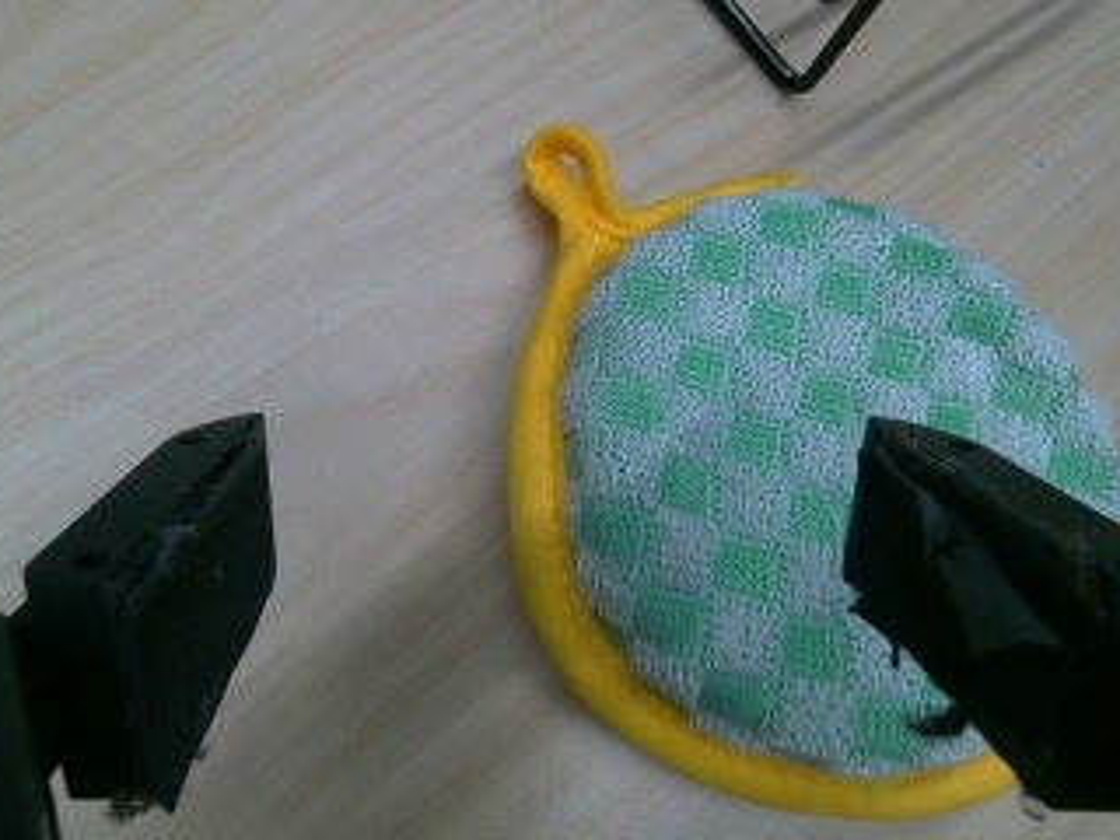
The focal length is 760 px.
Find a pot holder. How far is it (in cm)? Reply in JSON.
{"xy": [764, 309], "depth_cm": 14.1}
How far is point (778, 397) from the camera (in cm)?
13.6
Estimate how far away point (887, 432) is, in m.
0.09
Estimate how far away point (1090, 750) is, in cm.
6.4
